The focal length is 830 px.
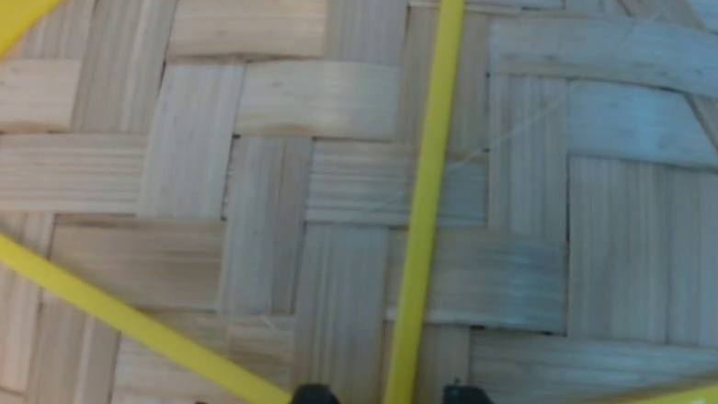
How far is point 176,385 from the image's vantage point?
0.405ft

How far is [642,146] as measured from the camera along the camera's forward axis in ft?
0.42

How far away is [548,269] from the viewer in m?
0.12

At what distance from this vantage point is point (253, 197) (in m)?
0.13

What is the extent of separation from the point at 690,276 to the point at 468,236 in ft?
0.11

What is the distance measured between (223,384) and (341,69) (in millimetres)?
52

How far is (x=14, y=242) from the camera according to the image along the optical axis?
131 mm

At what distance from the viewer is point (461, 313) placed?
0.12m

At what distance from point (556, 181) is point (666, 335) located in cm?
2.8

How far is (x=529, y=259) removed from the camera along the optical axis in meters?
0.12

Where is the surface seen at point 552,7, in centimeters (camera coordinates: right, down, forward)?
(3.1, -3.1, 13.6)

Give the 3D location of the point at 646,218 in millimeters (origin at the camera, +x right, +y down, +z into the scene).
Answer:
(43, 3, 125)

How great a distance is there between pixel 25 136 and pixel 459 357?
7.6 cm

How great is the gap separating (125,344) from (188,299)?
0.01 m

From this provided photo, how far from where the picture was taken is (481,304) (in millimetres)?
120

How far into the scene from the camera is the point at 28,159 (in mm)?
133

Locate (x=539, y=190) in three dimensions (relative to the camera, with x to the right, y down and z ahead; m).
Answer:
(0.027, -0.002, 0.125)

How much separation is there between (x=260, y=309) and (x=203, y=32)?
0.05m
